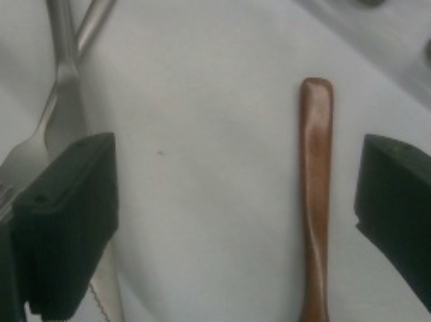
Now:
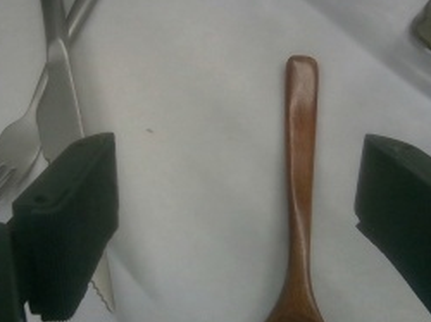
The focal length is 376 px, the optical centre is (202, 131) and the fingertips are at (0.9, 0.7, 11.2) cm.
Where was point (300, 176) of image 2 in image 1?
[316, 203]
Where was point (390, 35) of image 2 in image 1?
[405, 56]
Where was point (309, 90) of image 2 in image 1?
[324, 113]
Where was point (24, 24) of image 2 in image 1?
[32, 42]
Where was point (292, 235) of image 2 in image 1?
[309, 266]
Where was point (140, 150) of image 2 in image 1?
[151, 173]
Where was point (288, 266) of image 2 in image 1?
[305, 295]
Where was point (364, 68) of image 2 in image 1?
[380, 90]
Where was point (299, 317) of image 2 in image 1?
out of view
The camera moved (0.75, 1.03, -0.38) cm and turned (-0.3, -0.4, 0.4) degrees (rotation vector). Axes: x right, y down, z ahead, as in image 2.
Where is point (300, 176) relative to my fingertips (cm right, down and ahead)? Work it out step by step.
In image 1: (316, 203)
Lens distortion: small
Without the rotation = (316, 203) rotated by (0.3, 0.4, -0.4) degrees = (319, 200)
Disparity in y = 200 - 176 = 24 px
Pixels from centre = 200 - 131 = 69 px
Depth = (focal length * move down - pixels from centre * move ahead) / disparity = (376 * 1.03 - 69 * (-0.38)) / 24 = (387.28 - (-26.22)) / 24 = 413.5 / 24 = 17.2 cm
Right of the camera = (x - centre x) * depth / focal length = (300 - 202) * 17.2 / 376 = 4.5 cm
Down from the camera = (y - centre y) * depth / focal length = (176 - 131) * 17.2 / 376 = 2.1 cm
Offset = (right, down, depth) - fingertips = (4.5, 2.1, 17.2) - (0.9, 0.7, 11.2) = (3.6, 1.4, 6.0) cm
Between the fingers? no
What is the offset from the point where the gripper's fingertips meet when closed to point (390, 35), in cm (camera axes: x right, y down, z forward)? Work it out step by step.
In image 1: (405, 56)
Lens distortion: small
Without the rotation = (405, 56) rotated by (0.3, 0.4, -0.4) degrees = (408, 52)
Disparity in x = 408 - 390 = 18 px
Pixels from centre = 408 - 202 = 206 px
Depth = (focal length * move right - pixels from centre * move ahead) / disparity = (376 * 0.75 - 206 * (-0.38)) / 18 = (282 - (-78.28)) / 18 = 360.28 / 18 = 20.0 cm
Right of the camera = (x - centre x) * depth / focal length = (390 - 202) * 20.0 / 376 = 10.0 cm
Down from the camera = (y - centre y) * depth / focal length = (35 - 131) * 20.0 / 376 = -5.1 cm
Offset = (right, down, depth) - fingertips = (10.0, -5.1, 20.0) - (0.9, 0.7, 11.2) = (9.1, -5.8, 8.8) cm
Between the fingers? no
